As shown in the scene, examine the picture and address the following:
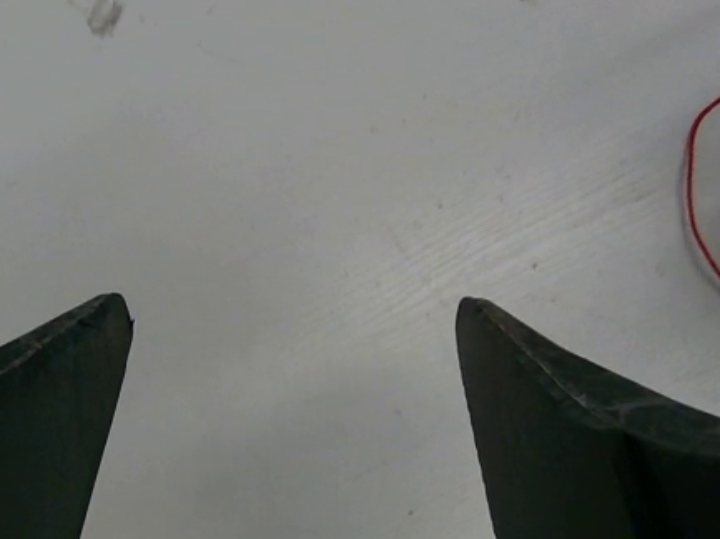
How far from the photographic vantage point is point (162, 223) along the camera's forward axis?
0.383 metres

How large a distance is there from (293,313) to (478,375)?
0.818ft

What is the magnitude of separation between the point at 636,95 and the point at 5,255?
1.279 feet

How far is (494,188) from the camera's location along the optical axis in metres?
0.384

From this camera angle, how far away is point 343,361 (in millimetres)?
371

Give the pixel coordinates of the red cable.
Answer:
(692, 167)

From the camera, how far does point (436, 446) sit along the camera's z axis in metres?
0.365

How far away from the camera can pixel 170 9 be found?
15.88 inches

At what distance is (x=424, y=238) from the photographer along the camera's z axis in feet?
1.249

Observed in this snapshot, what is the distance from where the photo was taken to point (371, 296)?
1.234 feet

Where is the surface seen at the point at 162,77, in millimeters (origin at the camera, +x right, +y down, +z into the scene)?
(-124, -121, 397)

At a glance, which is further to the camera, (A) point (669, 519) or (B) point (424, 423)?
(B) point (424, 423)

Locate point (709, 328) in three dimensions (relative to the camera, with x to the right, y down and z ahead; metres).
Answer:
(0.191, 0.032, 0.372)

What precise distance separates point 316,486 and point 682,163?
277 mm

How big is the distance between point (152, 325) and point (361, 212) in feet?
0.456

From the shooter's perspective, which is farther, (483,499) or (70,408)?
(483,499)

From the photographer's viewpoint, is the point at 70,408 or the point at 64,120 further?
the point at 64,120

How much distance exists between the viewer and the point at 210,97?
0.394 meters
